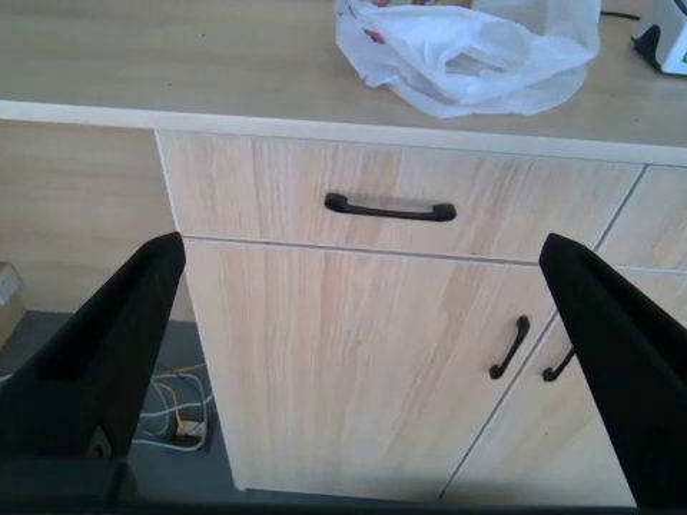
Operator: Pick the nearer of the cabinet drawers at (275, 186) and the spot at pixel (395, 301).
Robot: cabinet drawers at (275, 186)
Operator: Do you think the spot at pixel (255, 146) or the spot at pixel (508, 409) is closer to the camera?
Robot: spot at pixel (255, 146)
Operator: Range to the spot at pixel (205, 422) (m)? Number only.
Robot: 1.167
